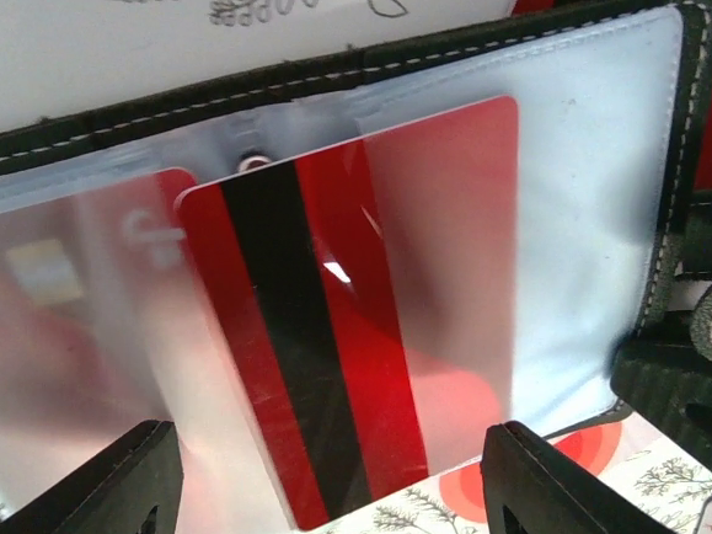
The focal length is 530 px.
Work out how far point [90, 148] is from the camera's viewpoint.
7.3 centimeters.
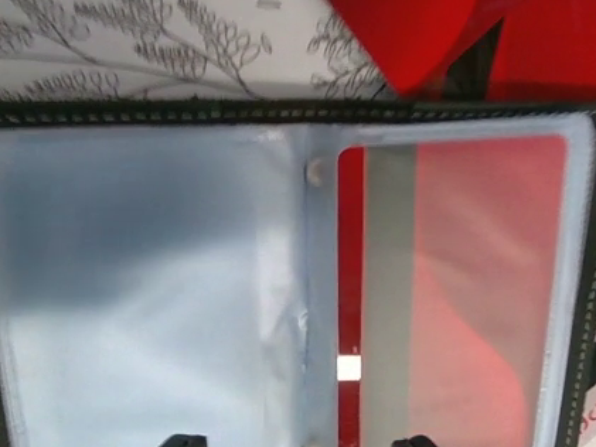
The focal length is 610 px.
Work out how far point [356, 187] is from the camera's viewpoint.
13.0 centimeters.
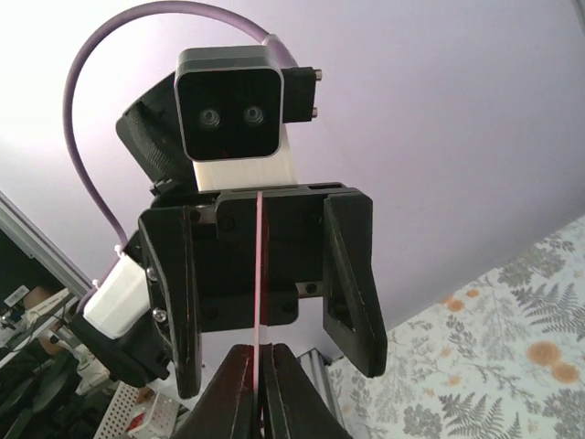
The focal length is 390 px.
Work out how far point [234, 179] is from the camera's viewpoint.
19.2 centimeters.
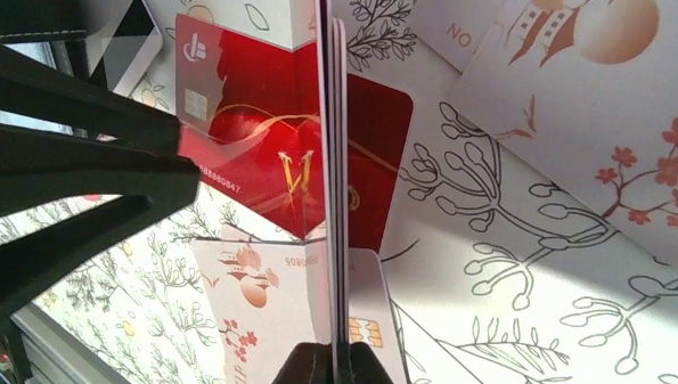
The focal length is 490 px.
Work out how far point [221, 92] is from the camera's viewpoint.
14.9 centimeters.
